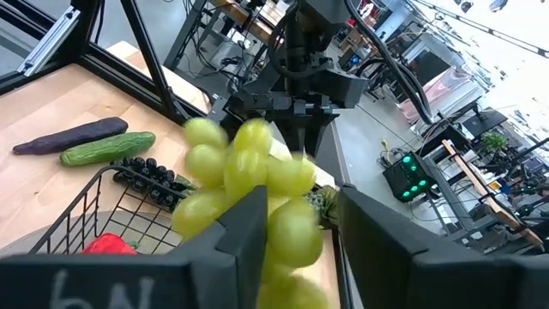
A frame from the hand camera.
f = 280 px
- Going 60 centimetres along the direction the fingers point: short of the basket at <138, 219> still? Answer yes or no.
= no
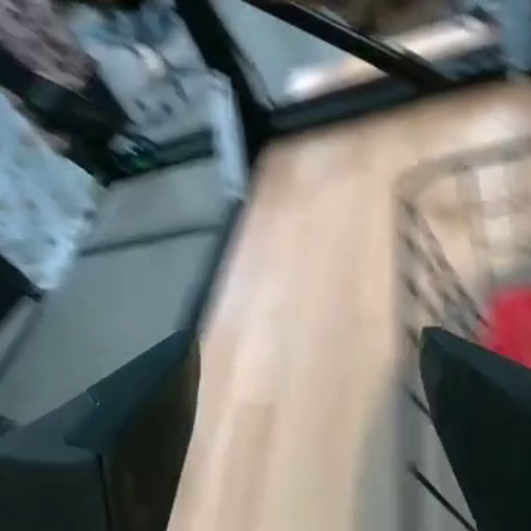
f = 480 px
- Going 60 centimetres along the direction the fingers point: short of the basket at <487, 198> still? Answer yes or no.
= no
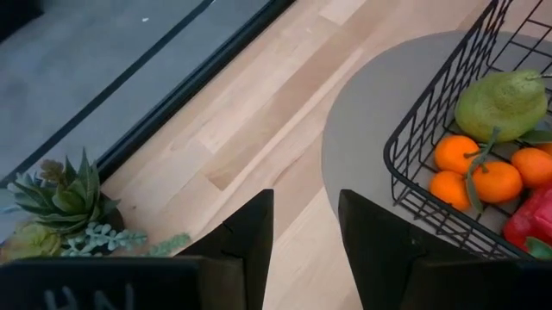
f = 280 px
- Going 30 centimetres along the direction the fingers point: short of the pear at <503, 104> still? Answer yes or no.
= no
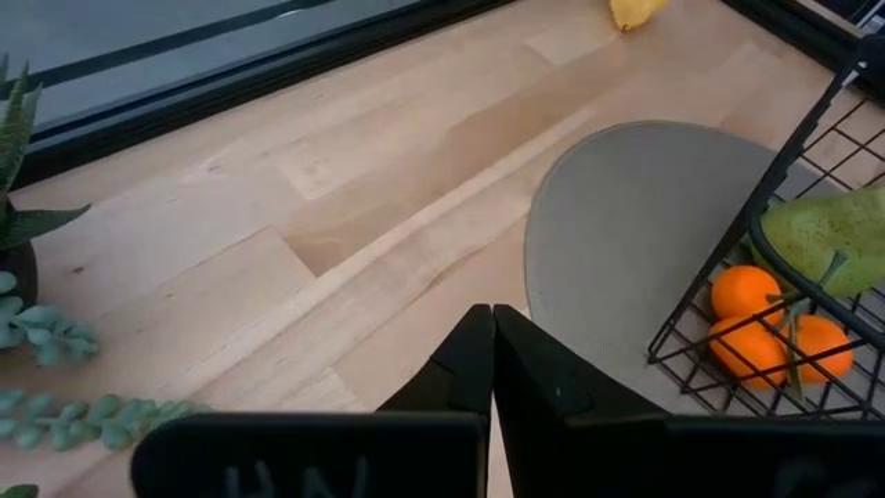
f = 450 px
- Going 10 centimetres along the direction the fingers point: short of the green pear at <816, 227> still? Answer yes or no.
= yes
